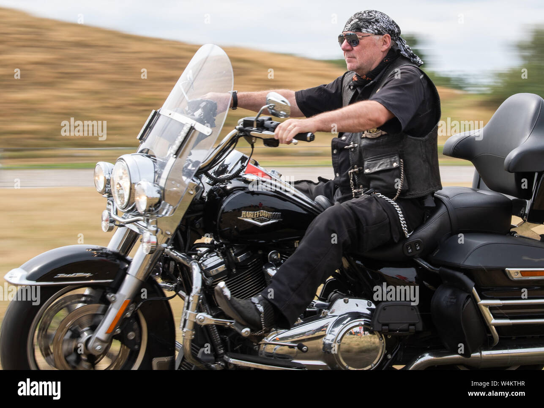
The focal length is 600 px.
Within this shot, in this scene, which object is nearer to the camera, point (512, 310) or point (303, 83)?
point (512, 310)

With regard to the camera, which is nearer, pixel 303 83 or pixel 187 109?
pixel 187 109

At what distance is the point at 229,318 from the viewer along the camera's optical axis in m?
2.51

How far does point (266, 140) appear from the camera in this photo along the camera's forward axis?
2.46 m

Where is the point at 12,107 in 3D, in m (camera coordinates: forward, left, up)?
(13.72, 5.96, 2.22)

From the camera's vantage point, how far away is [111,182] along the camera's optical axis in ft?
7.91

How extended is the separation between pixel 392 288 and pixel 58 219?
3835 mm

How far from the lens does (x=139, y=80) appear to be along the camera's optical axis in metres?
15.1

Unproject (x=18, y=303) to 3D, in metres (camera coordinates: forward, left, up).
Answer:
(2.31, 0.98, -0.38)

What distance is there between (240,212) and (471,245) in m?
1.06

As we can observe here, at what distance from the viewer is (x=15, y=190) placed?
6.90m

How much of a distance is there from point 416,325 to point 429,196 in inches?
23.7

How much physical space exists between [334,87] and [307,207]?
98cm

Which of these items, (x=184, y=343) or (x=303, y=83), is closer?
(x=184, y=343)

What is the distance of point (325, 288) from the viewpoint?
3.03 meters

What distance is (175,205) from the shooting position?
2384 mm

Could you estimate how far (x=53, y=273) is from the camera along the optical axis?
2325 mm

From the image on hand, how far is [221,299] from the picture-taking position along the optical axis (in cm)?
237

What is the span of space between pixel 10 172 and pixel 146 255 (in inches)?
273

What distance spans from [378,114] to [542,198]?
3.03 ft

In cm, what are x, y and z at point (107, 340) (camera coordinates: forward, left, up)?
(236, 65, -54)
